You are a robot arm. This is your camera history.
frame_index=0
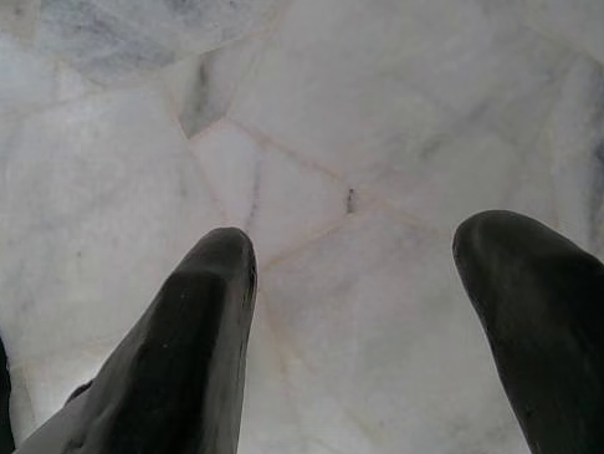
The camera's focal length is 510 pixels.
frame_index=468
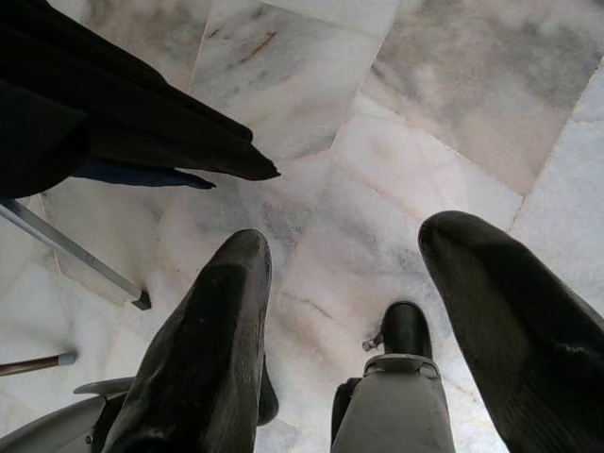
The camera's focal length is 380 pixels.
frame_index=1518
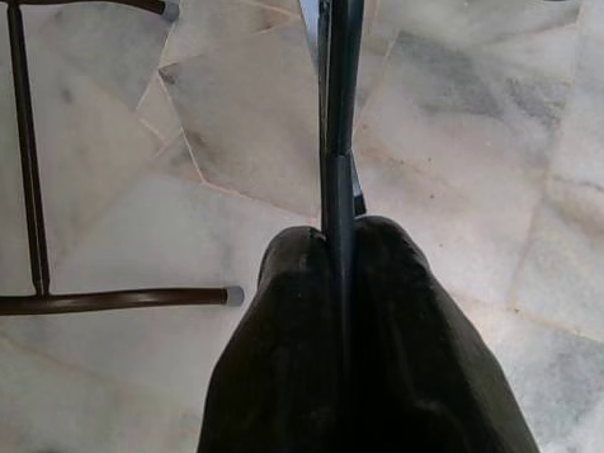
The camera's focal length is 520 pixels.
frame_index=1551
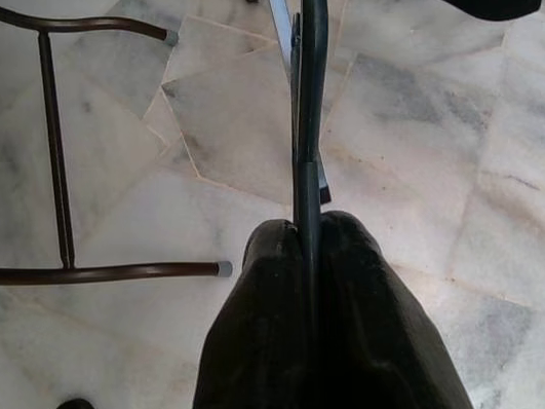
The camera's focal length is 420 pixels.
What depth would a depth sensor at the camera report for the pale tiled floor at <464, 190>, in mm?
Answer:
696 millimeters.
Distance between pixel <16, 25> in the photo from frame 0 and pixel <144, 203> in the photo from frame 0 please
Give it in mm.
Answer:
291 millimeters.
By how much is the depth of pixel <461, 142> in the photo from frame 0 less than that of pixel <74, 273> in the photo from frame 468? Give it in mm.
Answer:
135 millimeters.
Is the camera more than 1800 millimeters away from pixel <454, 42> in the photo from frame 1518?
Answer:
Nope.
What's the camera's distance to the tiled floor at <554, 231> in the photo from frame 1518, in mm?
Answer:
689 millimeters.
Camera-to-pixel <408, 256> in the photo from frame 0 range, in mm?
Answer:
664 millimeters.
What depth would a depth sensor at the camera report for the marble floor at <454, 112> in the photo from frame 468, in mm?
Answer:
616 millimeters.
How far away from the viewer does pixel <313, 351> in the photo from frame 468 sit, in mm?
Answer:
658 millimeters.
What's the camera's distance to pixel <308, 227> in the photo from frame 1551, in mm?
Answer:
80 millimeters.
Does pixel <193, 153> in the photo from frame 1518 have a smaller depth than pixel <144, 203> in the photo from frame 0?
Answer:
Nope.
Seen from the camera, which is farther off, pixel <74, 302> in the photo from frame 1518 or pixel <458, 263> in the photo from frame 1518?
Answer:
Pixel <458, 263> in the photo from frame 1518.
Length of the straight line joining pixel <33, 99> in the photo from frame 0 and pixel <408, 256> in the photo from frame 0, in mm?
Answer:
532 millimeters.
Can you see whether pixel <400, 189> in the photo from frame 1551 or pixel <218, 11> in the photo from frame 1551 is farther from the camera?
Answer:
Pixel <218, 11> in the photo from frame 1551.
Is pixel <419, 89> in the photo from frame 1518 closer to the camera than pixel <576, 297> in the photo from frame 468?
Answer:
Nope.
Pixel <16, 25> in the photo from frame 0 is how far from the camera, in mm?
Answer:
635 millimeters.
